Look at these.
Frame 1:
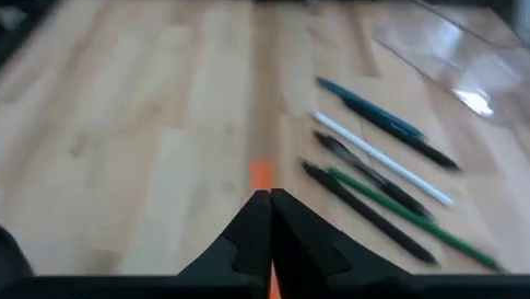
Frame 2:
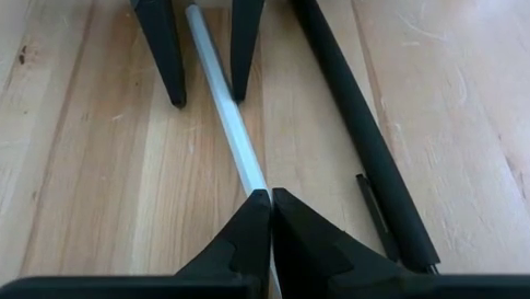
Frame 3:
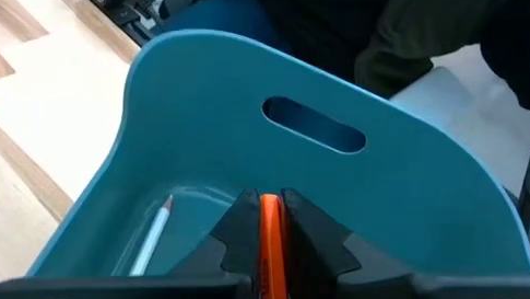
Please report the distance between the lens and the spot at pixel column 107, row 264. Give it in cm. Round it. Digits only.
20
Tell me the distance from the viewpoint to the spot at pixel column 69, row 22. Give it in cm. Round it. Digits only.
30
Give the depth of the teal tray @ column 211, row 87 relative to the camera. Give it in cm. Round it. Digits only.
19
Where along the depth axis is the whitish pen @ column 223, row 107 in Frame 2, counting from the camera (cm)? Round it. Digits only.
12
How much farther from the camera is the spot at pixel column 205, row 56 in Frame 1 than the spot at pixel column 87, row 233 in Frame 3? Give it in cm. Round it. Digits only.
32
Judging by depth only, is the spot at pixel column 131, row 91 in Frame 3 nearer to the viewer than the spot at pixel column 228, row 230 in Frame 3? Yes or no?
No.
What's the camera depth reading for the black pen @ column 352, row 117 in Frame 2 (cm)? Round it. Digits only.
12
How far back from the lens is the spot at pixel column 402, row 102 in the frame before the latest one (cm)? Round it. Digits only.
13
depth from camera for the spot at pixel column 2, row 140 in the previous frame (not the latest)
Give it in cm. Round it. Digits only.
11
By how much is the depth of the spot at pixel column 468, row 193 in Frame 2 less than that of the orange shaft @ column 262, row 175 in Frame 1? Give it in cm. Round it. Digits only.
23
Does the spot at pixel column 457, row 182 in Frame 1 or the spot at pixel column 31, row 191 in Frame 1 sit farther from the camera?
spot at pixel column 457, row 182 in Frame 1
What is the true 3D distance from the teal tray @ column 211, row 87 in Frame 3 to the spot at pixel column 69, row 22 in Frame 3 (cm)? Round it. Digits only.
20
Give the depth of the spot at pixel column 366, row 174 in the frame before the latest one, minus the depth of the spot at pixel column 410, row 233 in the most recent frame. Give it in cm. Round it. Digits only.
-9
